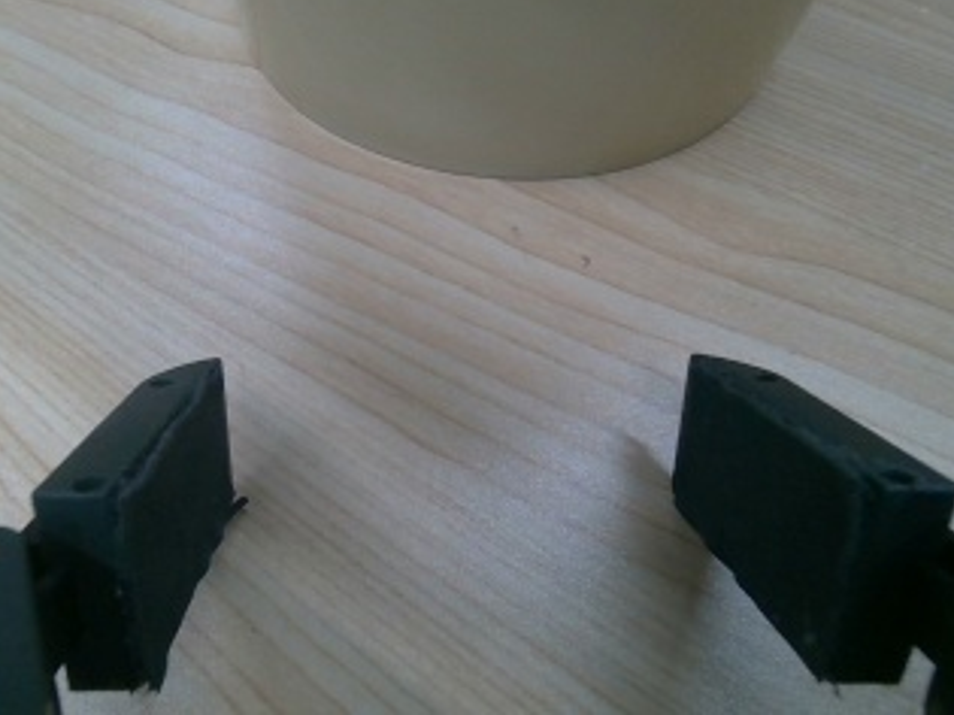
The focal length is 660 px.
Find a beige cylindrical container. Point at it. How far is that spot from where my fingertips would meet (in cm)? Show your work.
Where the fingertips would meet: at (447, 389), depth ≈ 11.2 cm
Beige cylindrical container: at (501, 83), depth ≈ 11.8 cm
Forward = object depth - fingertip depth = 11.8 - 11.2 = 0.6 cm
Right of the fingertips ≈ 1.0 cm
Down from the fingertips ≈ -5.5 cm
Distance = √(forward² + right² + down²) = √(0.6² + 1.0² + (-5.5)²) = 5.6 cm
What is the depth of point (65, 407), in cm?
11.2
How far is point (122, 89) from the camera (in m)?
0.153
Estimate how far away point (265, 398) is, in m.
0.113
